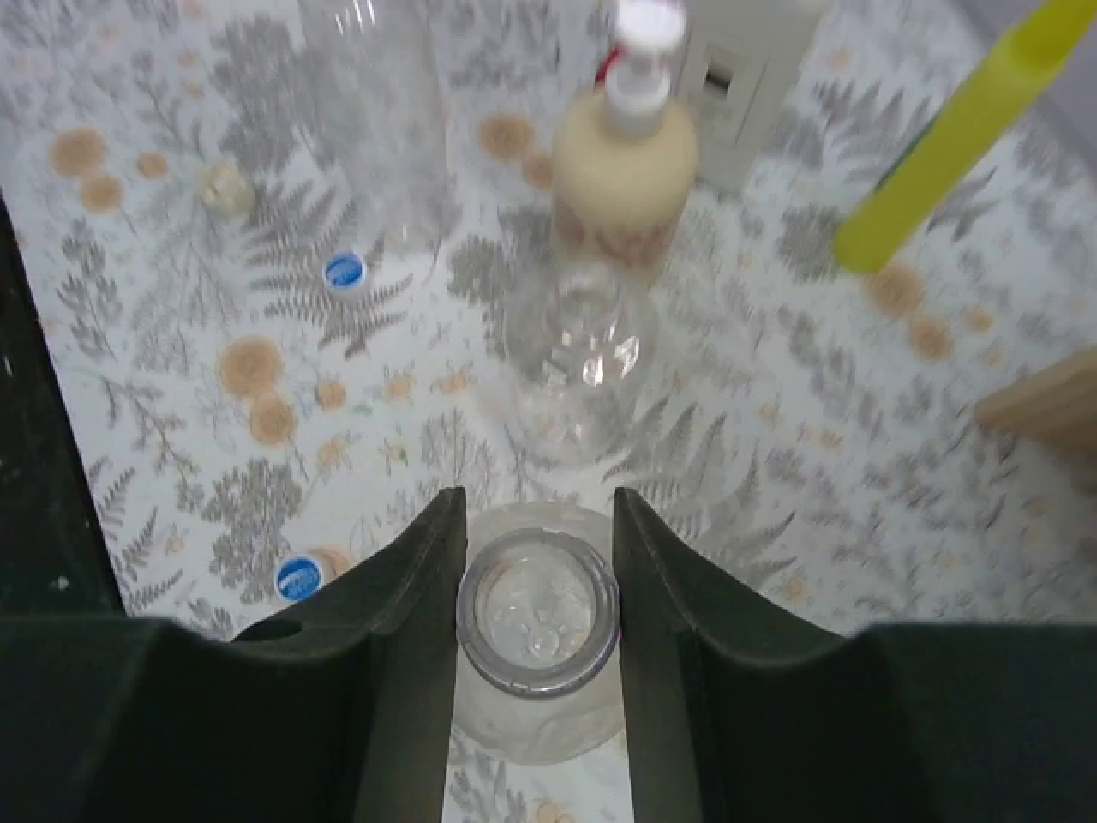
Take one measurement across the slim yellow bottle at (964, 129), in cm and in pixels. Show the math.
Actual size ~ 3.1 cm
Edges: (941, 109), (988, 149)
Size in the image = sqrt((988 - 941)**2 + (149 - 109)**2) = 62 px
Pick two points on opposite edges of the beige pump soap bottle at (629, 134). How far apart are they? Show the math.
Actual size ~ 7.1 cm
Edges: (566, 114), (698, 156)
Size in the image = sqrt((698 - 566)**2 + (156 - 114)**2) = 139 px
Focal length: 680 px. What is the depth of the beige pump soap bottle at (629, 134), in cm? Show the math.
Distance from the camera = focal length * actual size / size in the image = 680 * 7.1 / 139 = 34.7 cm
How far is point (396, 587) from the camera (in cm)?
9.1
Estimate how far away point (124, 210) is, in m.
0.46
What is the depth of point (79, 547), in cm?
40.1
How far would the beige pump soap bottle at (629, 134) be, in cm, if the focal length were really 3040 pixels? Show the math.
Distance from the camera = focal length * actual size / size in the image = 3040 * 7.1 / 139 = 155.3 cm
